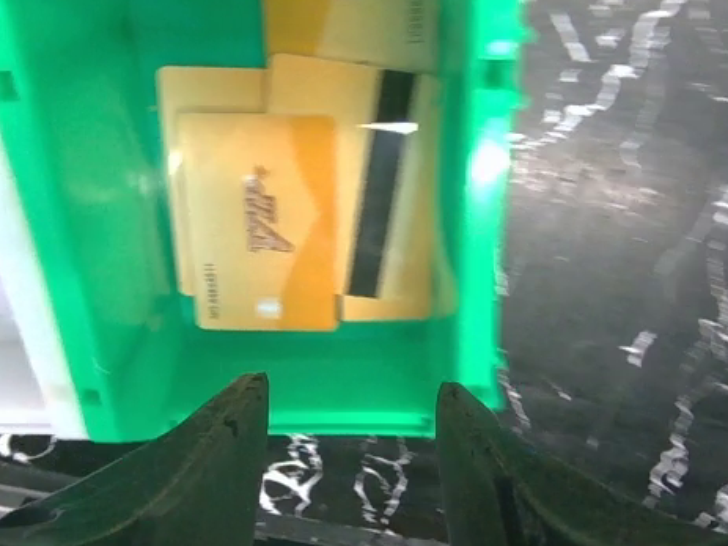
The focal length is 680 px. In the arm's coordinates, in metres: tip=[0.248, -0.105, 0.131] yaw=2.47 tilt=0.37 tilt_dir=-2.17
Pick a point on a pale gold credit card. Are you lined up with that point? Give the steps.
Pale gold credit card: at (257, 158)
Spot straight below the gripper: (360, 215)
Error right in the picture ≈ -0.035 m
Error up in the picture ≈ 0.021 m
Picture right, in the arm's axes = (cos(yaw), sin(yaw)) = (cos(2.47), sin(2.47)) = (-0.783, 0.622)
Picture up, in the arm's axes = (-sin(yaw), cos(yaw)) = (-0.622, -0.783)
Move = error right × picture right + error up × picture up = -0.035 × (-0.783, 0.622) + 0.021 × (-0.622, -0.783) = (0.014, -0.038) m
Target = tip + move = (0.248, -0.105) + (0.014, -0.038) = (0.262, -0.143) m
Length of the move = √(0.014² + (-0.038)²) = 0.040 m
Lined up (within 0.02 m)? 0.040 ≥ 0.02, so no
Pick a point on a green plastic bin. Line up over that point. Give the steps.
Green plastic bin: at (95, 7)
Spot straight below the gripper: (360, 215)
Error right in the picture ≈ -0.072 m
Error up in the picture ≈ 0.072 m
Picture right, in the arm's axes = (cos(yaw), sin(yaw)) = (cos(2.47), sin(2.47)) = (-0.783, 0.622)
Picture up, in the arm's axes = (-sin(yaw), cos(yaw)) = (-0.622, -0.783)
Move = error right × picture right + error up × picture up = -0.072 × (-0.783, 0.622) + 0.072 × (-0.622, -0.783) = (0.012, -0.101) m
Target = tip + move = (0.248, -0.105) + (0.012, -0.101) = (0.260, -0.206) m
Length of the move = √(0.012² + (-0.101)²) = 0.102 m
Lined up to begin with (within 0.02 m)? 0.102 ≥ 0.02, so no
